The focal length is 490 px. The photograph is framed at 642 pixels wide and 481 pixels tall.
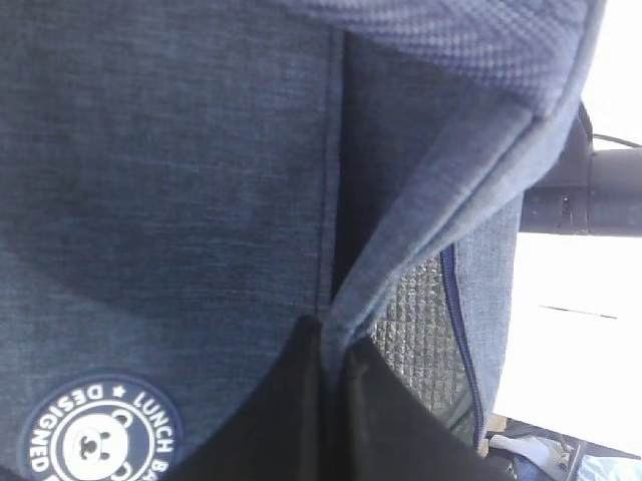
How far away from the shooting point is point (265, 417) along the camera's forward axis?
3.02 inches

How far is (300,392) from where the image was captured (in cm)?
8.4

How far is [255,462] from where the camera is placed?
0.06 m

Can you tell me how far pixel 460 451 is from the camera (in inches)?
2.64

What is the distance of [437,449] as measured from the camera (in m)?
0.07

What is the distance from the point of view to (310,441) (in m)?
0.07

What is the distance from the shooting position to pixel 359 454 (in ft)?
0.22

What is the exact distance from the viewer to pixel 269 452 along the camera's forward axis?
0.219 ft
